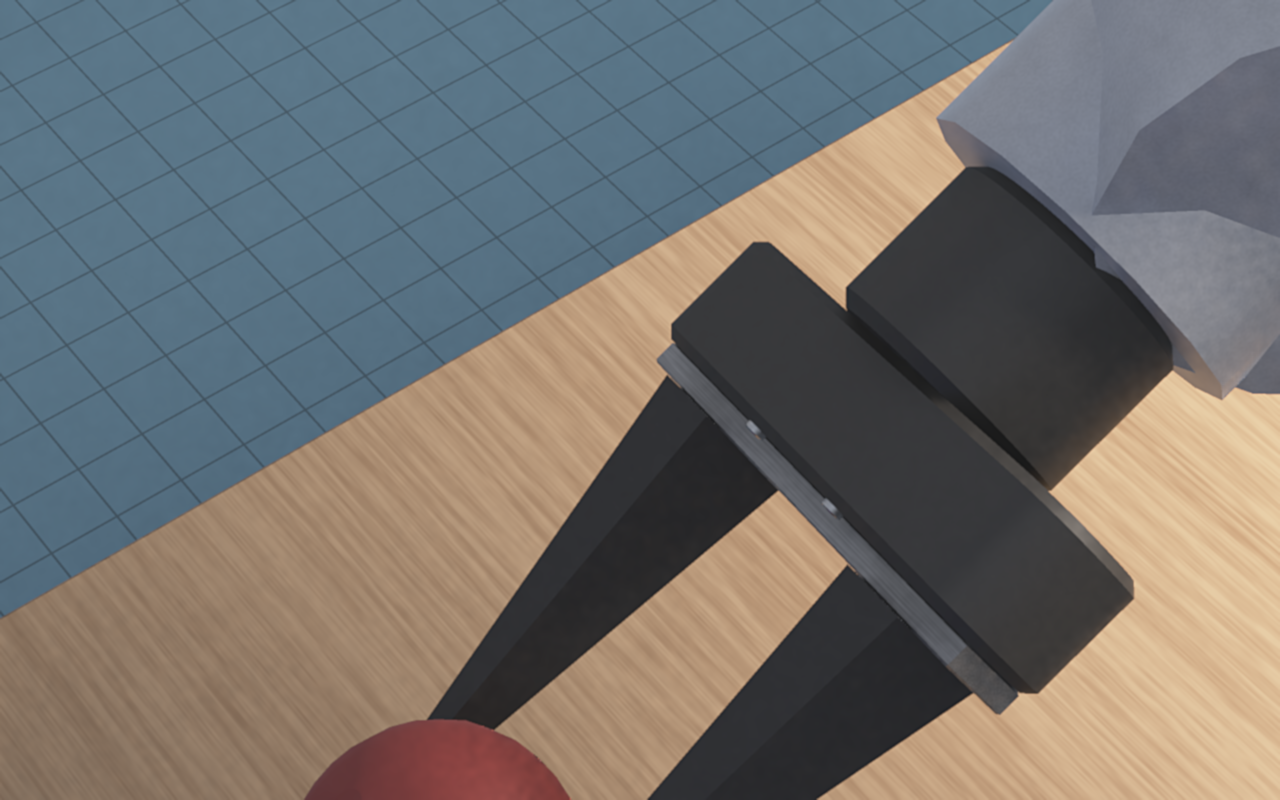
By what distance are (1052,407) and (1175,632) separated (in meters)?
0.233

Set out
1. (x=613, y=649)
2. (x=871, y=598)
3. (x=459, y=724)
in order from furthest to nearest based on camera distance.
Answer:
(x=613, y=649)
(x=459, y=724)
(x=871, y=598)

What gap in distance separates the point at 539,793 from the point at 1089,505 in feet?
0.903

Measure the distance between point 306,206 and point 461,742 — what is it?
1.153m

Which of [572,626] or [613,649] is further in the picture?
[613,649]

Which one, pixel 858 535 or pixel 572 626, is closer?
pixel 858 535

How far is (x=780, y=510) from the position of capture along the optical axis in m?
0.764

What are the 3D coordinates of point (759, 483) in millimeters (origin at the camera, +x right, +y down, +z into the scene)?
(26, 18, 584)

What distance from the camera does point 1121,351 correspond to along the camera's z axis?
0.526 meters

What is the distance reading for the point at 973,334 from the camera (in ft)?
1.714

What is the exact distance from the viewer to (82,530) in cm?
150.6

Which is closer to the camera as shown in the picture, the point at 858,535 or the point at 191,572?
the point at 858,535

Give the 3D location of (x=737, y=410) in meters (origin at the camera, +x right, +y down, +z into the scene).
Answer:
(0.021, 0.002, 0.572)

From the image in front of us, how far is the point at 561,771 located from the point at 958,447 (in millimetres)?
230

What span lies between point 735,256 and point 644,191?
2.815 feet

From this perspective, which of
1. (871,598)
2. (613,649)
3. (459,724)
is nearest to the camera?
(871,598)

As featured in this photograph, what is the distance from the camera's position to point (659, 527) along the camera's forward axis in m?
0.578

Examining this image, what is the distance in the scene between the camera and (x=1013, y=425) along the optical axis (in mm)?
524

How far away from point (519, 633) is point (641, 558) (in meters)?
0.031

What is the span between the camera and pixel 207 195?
1.670m

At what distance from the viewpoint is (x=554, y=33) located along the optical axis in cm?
176.8

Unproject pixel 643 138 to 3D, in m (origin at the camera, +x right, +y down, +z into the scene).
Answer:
(0.002, -0.166, 1.708)

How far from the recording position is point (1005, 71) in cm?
53.4
